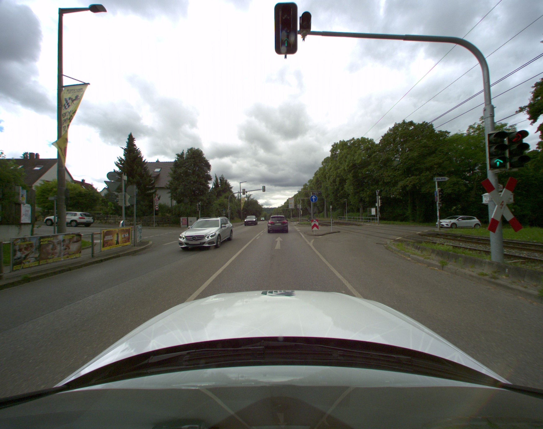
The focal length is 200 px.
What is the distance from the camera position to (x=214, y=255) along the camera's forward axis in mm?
7988

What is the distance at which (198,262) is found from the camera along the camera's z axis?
22.2 feet

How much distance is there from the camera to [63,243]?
681 centimetres

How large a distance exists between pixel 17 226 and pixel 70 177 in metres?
48.3

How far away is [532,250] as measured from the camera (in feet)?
27.7

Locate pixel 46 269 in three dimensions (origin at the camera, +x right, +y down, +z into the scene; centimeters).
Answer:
(-709, 171, 630)

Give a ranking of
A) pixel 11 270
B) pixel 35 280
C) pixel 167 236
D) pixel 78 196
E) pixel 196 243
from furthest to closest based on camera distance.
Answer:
pixel 78 196
pixel 167 236
pixel 196 243
pixel 11 270
pixel 35 280

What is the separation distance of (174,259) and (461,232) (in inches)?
712

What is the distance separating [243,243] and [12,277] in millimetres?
7552

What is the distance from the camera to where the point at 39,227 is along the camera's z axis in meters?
12.3

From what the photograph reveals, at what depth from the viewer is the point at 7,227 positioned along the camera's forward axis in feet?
30.3

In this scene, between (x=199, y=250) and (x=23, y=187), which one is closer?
(x=199, y=250)

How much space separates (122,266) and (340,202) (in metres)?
39.9

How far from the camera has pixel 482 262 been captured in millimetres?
4804

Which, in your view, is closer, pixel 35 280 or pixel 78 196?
pixel 35 280

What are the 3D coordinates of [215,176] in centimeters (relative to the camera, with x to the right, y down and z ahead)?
(-1592, -975, 5413)

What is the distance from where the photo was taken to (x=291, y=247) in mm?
9342

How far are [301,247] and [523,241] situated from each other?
461 inches

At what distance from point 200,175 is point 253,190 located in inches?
329

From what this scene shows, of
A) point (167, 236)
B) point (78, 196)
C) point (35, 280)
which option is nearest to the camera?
point (35, 280)

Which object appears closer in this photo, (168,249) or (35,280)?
(35,280)

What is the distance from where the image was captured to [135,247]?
10456mm

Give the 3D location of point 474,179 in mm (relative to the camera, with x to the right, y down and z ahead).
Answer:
(28303, -4728, 28876)
